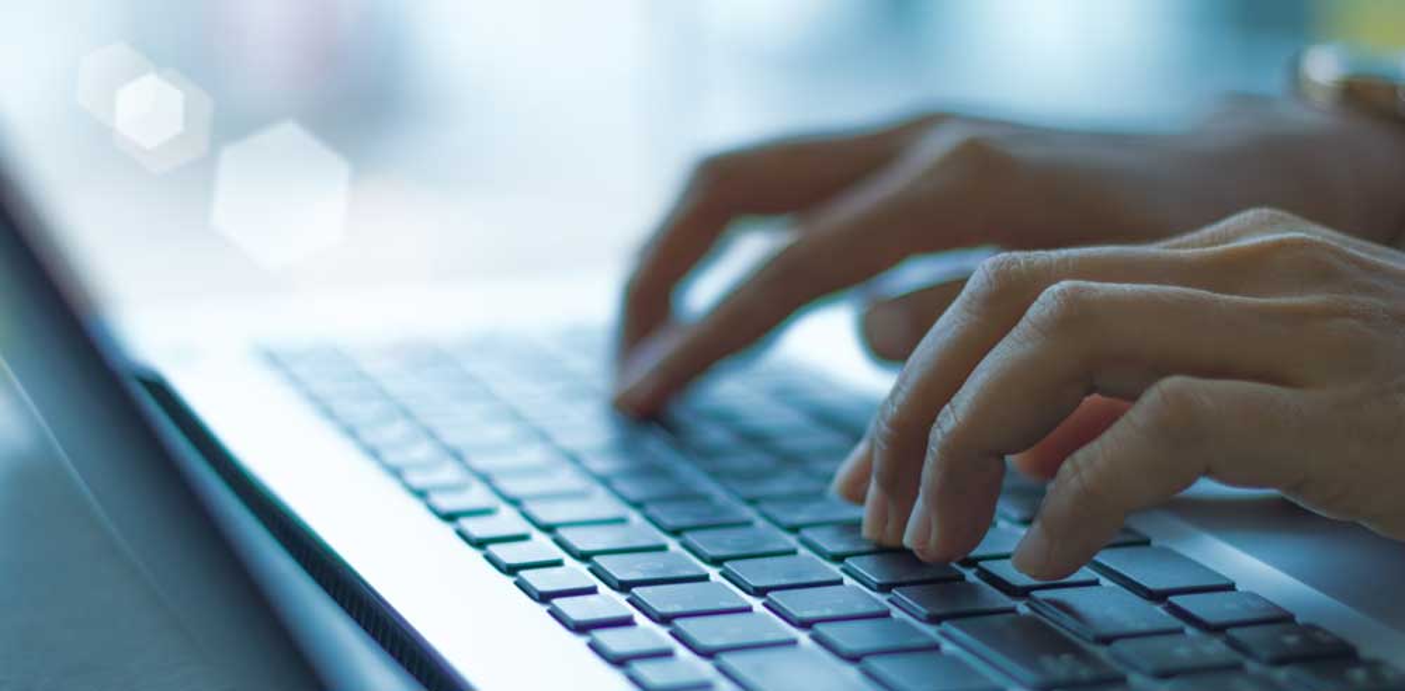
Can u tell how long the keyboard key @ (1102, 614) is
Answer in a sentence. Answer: I'd guess 1.7 cm.
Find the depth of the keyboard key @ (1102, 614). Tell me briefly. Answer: Roughly 25.9 cm.
